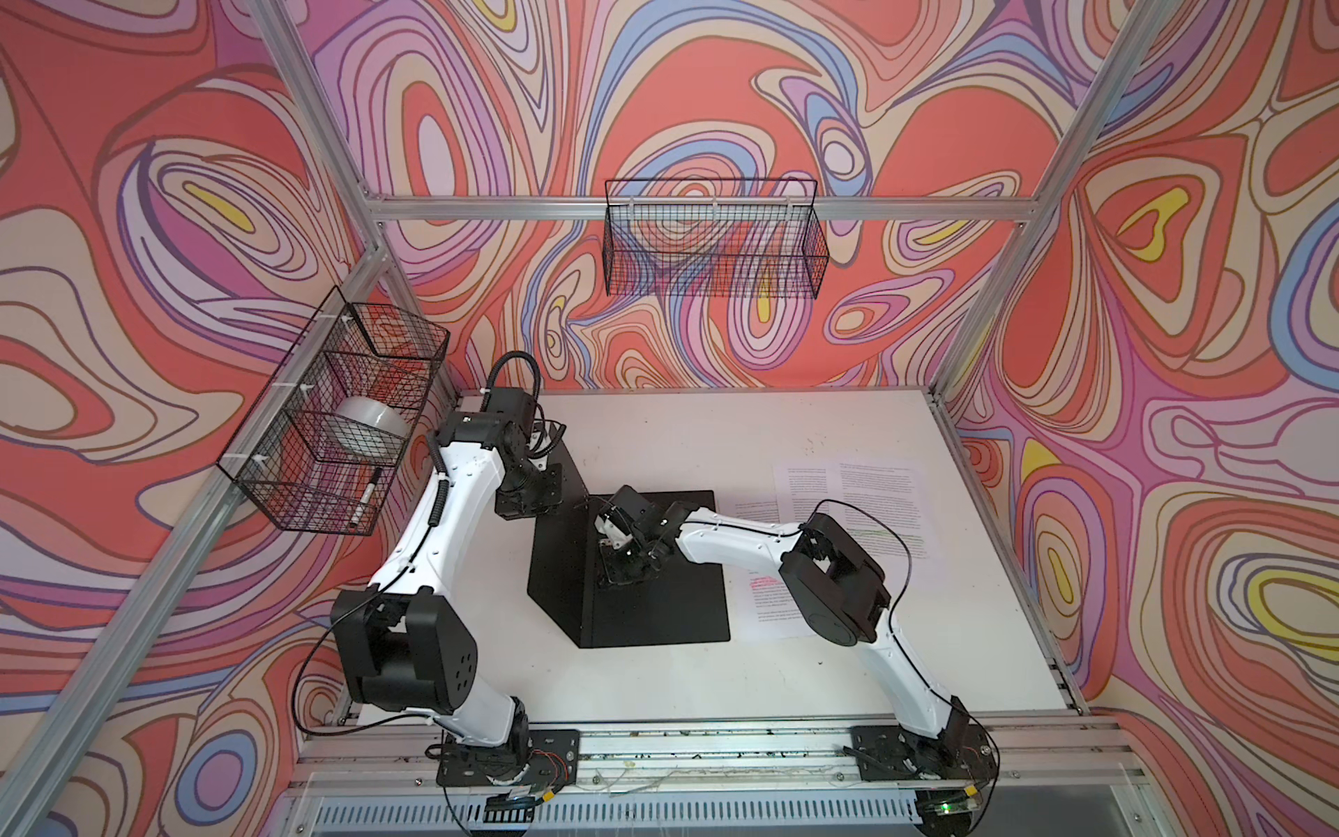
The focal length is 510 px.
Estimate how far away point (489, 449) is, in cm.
55.5
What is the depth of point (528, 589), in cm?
67.2
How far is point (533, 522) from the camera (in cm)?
73.5
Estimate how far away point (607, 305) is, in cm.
110.5
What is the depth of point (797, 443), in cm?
114.5
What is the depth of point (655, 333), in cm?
116.5
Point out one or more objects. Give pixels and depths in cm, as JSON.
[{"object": "white tape roll", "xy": [374, 413], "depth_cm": 75.2}]
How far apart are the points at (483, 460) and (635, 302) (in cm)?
65.0
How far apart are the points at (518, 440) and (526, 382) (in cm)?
68.2
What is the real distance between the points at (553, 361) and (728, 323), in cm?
42.0
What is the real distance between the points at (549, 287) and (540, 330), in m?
0.115
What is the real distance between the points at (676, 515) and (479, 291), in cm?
67.7
